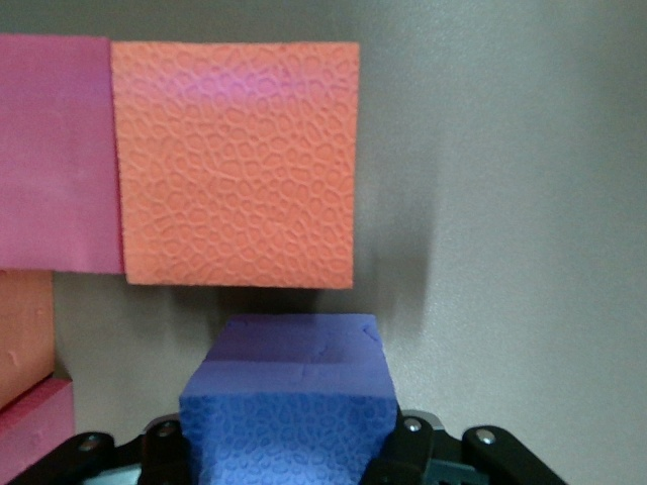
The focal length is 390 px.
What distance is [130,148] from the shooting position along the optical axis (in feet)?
0.315

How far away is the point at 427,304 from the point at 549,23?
11.9 centimetres

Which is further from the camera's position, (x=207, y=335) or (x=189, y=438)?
(x=207, y=335)

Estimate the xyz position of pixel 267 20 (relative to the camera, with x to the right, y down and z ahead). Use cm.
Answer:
(-2.3, -8.6, 14.9)

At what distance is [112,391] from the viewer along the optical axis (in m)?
0.176

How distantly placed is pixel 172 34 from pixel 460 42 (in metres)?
0.112

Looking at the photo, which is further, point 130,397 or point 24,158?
point 130,397

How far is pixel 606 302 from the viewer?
0.542 ft

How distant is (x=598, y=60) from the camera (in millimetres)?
149

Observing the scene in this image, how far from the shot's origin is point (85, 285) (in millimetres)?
168

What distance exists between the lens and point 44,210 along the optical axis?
10.0cm

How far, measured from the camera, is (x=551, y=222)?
0.160 meters

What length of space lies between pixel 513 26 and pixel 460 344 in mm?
129

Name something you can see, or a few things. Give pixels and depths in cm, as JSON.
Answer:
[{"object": "orange cube", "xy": [236, 163], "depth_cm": 9.6}, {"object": "purple cube", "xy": [289, 404], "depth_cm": 10.4}, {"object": "darker pink cube", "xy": [56, 153], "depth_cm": 9.8}]

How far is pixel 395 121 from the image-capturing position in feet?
0.507

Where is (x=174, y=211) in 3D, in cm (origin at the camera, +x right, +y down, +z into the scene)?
(-3.8, -0.8, 9.8)

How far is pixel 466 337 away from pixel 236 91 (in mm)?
136

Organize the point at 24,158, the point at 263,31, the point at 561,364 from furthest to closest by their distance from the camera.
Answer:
the point at 561,364 → the point at 263,31 → the point at 24,158
